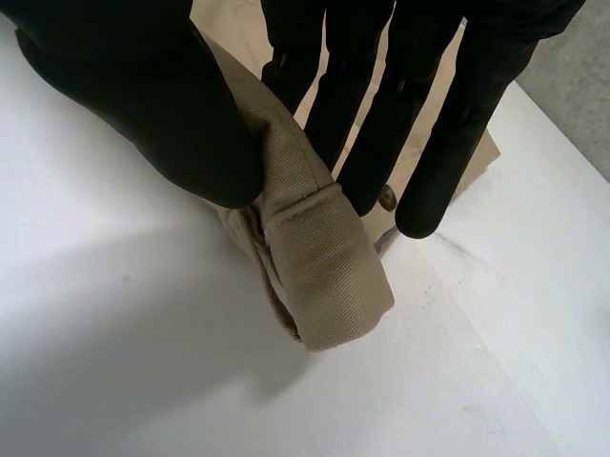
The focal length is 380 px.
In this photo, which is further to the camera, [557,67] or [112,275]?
[557,67]

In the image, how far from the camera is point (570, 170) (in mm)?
531

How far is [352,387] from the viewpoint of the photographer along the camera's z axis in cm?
17.8

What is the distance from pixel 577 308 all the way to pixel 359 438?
0.861 feet

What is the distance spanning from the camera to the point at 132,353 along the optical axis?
142 millimetres

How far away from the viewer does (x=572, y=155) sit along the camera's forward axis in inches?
23.02

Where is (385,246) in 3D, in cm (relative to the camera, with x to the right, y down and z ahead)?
(5.5, 1.4, 24.6)

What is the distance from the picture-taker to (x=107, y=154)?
0.184m

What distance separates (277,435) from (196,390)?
38 millimetres

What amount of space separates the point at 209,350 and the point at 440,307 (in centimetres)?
15.2

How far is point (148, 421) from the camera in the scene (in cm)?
13.2

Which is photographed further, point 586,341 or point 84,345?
point 586,341

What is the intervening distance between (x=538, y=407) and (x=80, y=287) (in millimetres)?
266

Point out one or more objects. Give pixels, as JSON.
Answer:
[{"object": "small button", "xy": [386, 197]}]

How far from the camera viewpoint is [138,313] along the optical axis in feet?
0.494

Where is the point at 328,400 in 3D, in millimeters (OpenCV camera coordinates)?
(12, 79, 169)

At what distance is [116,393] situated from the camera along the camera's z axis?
0.434 ft

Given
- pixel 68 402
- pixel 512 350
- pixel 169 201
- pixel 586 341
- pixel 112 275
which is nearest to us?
pixel 68 402
